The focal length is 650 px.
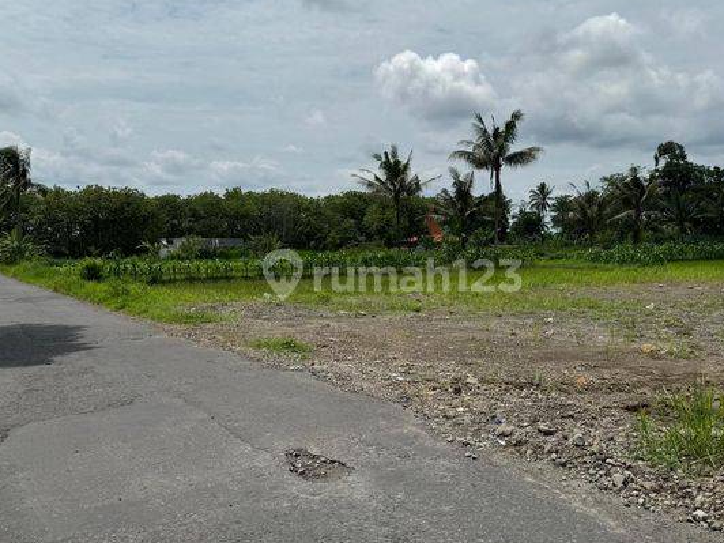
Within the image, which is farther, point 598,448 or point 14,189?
point 14,189

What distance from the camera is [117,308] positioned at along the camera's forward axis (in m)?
17.0

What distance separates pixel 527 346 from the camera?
391 inches

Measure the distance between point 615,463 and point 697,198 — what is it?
6432cm

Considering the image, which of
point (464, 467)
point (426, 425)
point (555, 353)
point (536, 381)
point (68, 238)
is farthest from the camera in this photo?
point (68, 238)

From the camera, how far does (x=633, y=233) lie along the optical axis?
177 feet

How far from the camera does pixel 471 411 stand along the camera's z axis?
6.02 meters

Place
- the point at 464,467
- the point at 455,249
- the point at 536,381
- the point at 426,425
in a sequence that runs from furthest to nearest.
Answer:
the point at 455,249 > the point at 536,381 > the point at 426,425 > the point at 464,467

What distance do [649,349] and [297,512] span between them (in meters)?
6.81

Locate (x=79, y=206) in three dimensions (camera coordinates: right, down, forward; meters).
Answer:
(-26.98, -6.25, 63.54)

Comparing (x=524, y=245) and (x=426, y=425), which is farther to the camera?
(x=524, y=245)

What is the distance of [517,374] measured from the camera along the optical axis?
770cm

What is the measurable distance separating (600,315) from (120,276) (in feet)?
72.7

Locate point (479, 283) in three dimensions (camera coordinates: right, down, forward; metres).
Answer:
(4.68, 0.49, 25.60)

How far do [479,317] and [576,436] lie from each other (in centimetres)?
920

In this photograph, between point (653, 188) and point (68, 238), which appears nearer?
point (653, 188)

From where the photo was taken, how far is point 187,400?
6.75m

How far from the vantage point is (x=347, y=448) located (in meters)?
5.10

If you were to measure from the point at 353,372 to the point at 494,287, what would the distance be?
1554cm

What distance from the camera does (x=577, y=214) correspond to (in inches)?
2285

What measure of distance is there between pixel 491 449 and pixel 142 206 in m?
65.6

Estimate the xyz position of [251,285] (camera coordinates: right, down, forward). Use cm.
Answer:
(-476, 59, 2822)

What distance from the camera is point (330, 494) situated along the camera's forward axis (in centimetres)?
421
